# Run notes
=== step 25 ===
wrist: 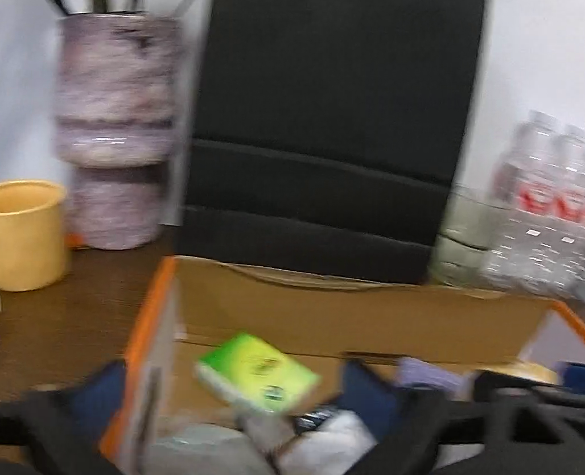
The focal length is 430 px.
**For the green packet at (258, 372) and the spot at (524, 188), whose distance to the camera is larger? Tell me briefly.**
Looks like the spot at (524, 188).

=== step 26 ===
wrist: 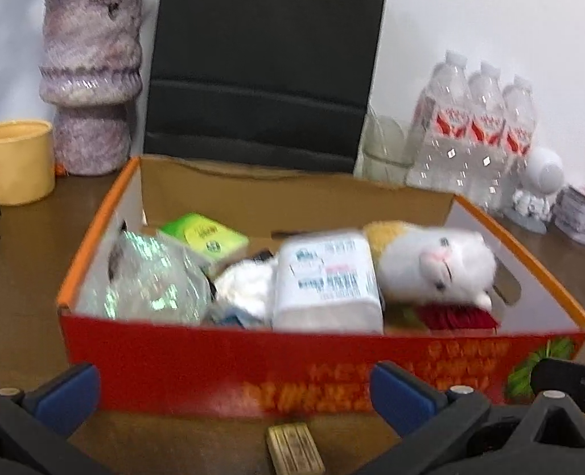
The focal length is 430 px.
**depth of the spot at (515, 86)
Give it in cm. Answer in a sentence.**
The spot at (515, 86) sits about 57.4 centimetres away.

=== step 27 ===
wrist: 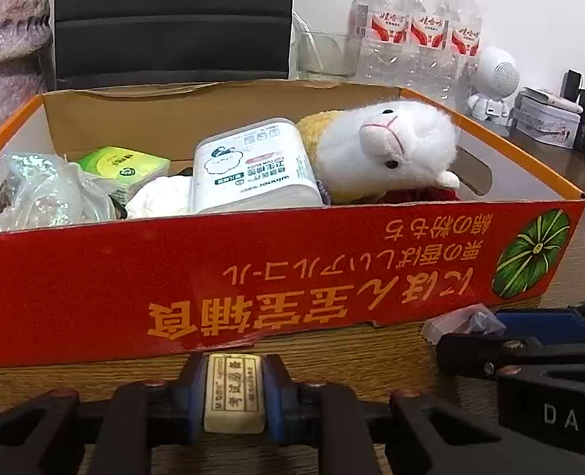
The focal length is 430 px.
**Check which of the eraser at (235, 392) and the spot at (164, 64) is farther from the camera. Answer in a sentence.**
That's the spot at (164, 64).

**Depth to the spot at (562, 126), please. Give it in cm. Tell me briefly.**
Depth: 61.3 centimetres.

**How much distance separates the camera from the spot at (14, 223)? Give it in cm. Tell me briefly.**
Maybe 17.0 centimetres.

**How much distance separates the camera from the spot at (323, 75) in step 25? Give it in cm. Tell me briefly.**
Depth: 35.9 centimetres.

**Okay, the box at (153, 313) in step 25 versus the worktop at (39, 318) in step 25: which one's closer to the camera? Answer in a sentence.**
That's the box.

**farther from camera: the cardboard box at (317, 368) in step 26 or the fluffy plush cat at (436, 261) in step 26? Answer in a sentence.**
The more distant is the fluffy plush cat.

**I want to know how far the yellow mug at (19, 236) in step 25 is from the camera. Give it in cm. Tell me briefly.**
Around 30.2 centimetres.

